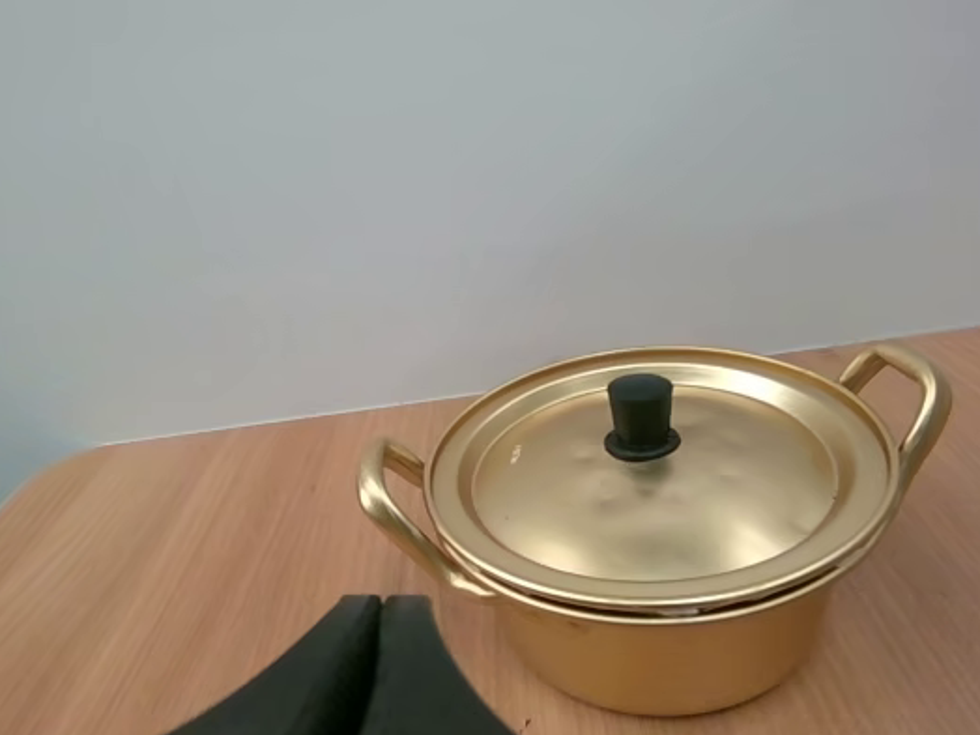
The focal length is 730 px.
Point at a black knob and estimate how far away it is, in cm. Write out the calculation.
Location: (638, 414)
Edges: (642, 373), (642, 461)
Size in the image = 461 - 373 = 88 px
Actual size ≈ 3.2 cm
Depth = focal length × actual size / size in the image = 730 × 3.2 / 88 = 26.5 cm
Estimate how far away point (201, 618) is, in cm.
34.8
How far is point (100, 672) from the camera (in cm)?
32.7
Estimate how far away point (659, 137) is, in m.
0.414
